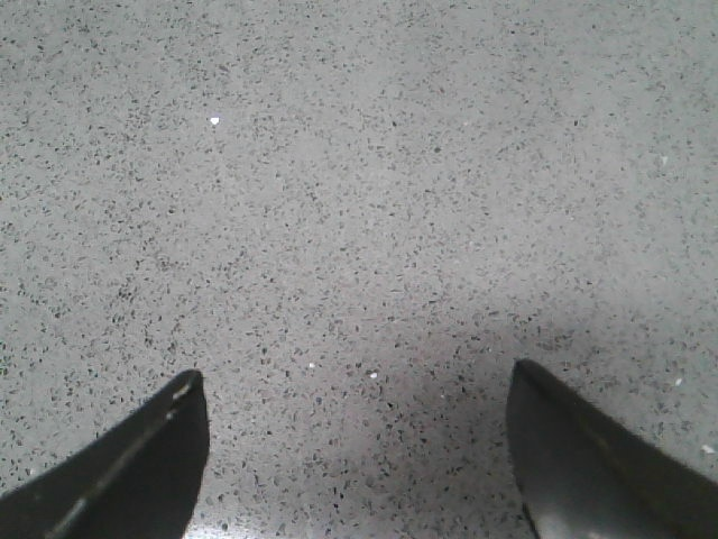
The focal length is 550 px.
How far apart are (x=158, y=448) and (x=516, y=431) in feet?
0.217

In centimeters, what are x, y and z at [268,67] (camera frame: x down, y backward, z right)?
(-10.4, -30.7, -4.8)

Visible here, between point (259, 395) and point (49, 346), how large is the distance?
0.326 ft

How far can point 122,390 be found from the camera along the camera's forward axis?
0.246 m

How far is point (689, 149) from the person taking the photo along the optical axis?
0.285m

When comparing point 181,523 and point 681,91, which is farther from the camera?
point 681,91

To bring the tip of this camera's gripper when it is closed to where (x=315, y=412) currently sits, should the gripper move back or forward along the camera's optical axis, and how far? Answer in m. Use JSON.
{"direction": "forward", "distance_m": 0.125}

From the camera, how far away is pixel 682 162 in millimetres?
282

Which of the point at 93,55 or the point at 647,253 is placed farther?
the point at 93,55

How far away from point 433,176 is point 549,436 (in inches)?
7.92

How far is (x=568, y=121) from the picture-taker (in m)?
0.292

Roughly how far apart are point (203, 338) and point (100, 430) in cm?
5.7

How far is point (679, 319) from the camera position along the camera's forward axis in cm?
25.3

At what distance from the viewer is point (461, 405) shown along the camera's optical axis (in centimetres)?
24.1

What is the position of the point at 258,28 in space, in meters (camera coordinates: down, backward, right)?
(-0.130, -0.317, -0.055)

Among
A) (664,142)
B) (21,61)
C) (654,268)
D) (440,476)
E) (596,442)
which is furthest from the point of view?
(21,61)

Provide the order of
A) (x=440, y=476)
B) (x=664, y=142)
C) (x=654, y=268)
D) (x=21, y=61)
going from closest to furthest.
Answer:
(x=440, y=476) < (x=654, y=268) < (x=664, y=142) < (x=21, y=61)

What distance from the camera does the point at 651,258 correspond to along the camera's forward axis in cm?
26.4

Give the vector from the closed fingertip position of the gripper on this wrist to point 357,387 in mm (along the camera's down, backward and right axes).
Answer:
(26, -128, -2)

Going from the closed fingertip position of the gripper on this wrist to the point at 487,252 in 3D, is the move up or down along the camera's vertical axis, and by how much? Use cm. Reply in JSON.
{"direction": "up", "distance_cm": 3.4}

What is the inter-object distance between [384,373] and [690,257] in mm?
156

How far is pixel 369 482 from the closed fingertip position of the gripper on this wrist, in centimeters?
13.0

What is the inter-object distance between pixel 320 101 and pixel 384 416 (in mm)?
167

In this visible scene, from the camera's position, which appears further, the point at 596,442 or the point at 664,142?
the point at 664,142

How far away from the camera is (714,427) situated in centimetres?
23.7

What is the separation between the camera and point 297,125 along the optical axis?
29.4 cm

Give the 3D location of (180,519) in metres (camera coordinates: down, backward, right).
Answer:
(0.045, -0.096, -0.030)
